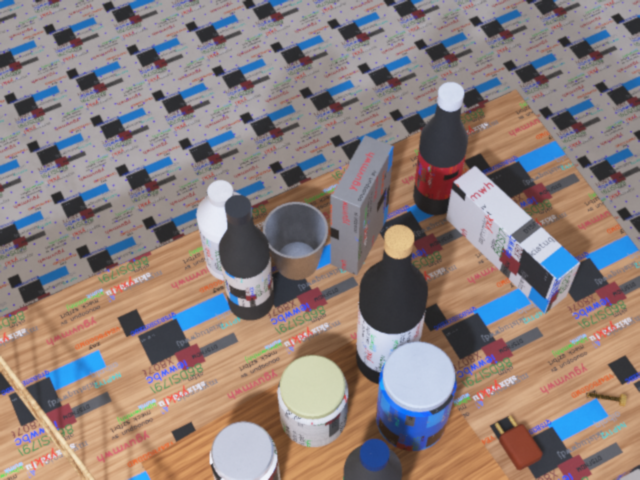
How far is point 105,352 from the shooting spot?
1382 mm

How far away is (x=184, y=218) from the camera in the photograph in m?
2.473

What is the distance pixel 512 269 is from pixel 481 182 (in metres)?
0.118

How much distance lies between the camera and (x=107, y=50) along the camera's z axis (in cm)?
271.5

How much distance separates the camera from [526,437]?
1300 millimetres

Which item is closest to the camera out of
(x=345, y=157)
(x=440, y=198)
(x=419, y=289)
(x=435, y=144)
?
(x=419, y=289)

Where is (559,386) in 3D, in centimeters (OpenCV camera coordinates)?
(29.5, 18.1, 135.4)

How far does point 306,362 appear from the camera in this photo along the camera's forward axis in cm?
126.0

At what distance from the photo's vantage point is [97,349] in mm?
1385

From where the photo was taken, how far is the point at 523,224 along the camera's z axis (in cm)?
136.2

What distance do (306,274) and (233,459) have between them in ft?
1.047

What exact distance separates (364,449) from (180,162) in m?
1.534

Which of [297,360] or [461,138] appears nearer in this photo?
[297,360]

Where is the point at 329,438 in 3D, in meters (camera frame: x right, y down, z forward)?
(0.011, 0.235, 1.298)

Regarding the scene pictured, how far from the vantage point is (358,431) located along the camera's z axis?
52.20 inches

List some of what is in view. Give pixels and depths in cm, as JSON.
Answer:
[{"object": "plug", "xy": [519, 445], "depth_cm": 129.6}, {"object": "box", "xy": [360, 204], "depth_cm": 128.6}]

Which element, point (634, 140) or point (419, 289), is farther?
point (634, 140)

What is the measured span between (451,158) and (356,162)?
0.420 ft
